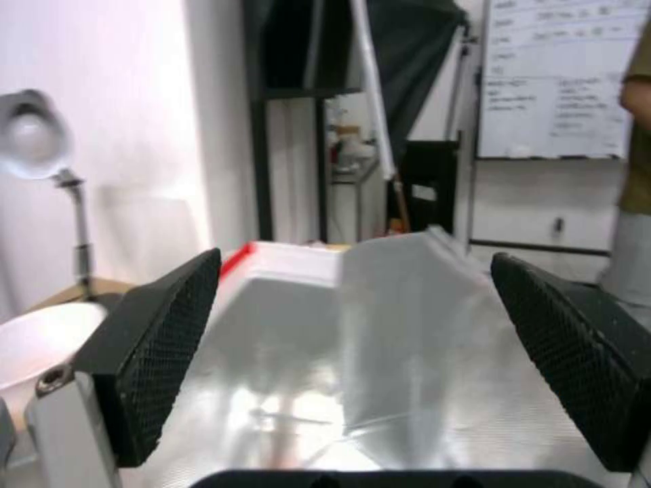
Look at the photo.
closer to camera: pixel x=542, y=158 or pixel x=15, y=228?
pixel x=15, y=228
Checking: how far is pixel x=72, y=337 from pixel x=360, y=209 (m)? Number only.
1.46
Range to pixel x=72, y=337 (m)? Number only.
0.68
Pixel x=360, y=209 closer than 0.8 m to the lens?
No
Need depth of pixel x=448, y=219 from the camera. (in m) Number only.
2.54
